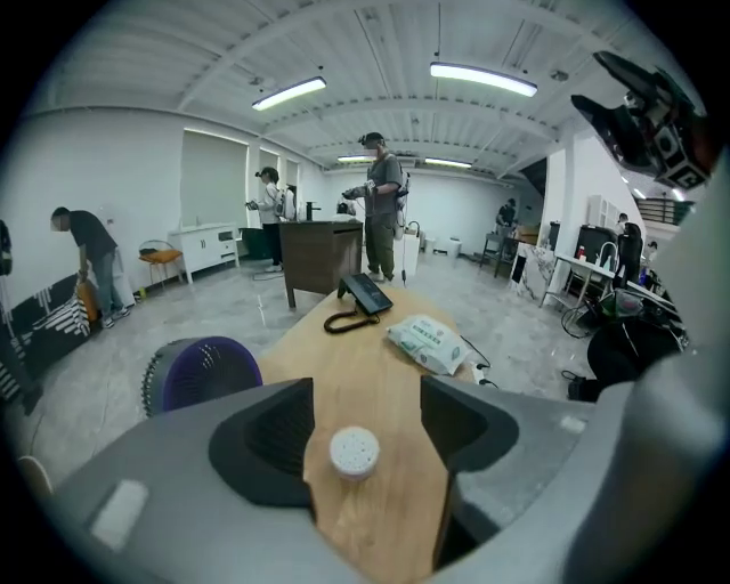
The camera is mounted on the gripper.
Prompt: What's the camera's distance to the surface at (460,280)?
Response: 2.59 m

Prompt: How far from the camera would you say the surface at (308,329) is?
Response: 0.49 m

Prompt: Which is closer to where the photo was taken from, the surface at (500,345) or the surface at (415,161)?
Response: the surface at (500,345)

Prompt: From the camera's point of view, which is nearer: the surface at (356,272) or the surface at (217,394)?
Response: the surface at (217,394)

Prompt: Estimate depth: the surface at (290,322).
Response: 1.27 m

